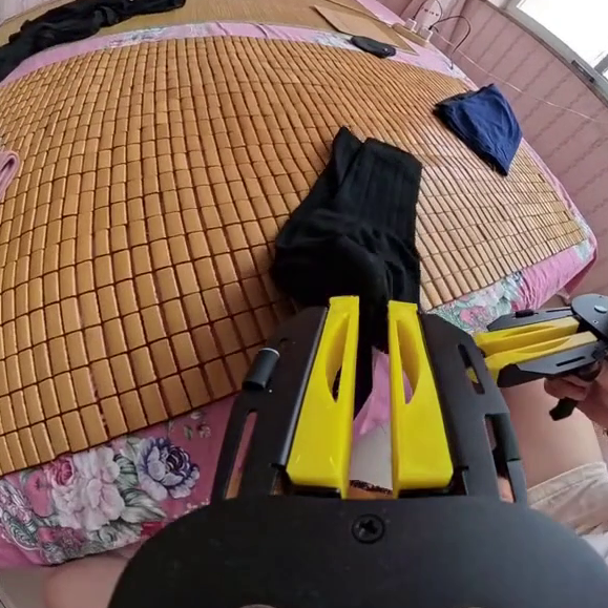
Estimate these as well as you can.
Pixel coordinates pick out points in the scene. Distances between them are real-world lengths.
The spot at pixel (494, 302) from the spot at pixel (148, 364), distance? 0.544m.
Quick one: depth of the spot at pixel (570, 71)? 0.837m.
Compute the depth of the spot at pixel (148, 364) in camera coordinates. 0.313m.
